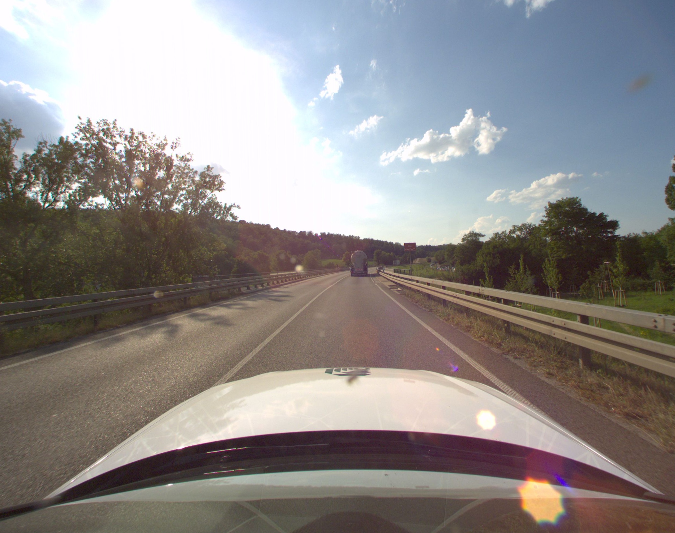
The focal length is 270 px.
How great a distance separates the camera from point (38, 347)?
5627 millimetres

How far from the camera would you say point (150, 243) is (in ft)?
92.4

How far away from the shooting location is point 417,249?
20.3m

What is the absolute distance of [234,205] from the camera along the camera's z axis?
34.1 meters

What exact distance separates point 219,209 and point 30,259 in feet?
56.3

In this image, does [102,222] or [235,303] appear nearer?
[235,303]

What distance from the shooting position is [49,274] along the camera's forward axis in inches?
1030

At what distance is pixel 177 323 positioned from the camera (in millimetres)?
7621

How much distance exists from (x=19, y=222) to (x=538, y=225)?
73.6 m

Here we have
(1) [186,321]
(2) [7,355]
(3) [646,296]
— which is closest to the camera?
(2) [7,355]

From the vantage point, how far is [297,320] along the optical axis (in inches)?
301

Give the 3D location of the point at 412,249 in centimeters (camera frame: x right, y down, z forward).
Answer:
(567, -128, 2070)

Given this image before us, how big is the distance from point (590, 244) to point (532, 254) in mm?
9756

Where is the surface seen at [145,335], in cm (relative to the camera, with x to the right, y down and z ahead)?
(-432, 153, 628)

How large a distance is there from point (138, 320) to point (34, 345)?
2.56m

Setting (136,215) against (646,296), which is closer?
(136,215)

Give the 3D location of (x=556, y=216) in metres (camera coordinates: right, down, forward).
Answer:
(40.71, -9.11, 49.92)

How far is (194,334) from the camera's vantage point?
6.28m

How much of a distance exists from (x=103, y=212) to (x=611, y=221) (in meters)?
72.8

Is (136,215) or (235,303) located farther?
(136,215)

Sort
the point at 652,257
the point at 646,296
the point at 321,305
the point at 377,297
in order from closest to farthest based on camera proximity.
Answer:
the point at 321,305 → the point at 377,297 → the point at 646,296 → the point at 652,257

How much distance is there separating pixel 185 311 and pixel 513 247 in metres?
49.3

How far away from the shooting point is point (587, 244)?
45.6m
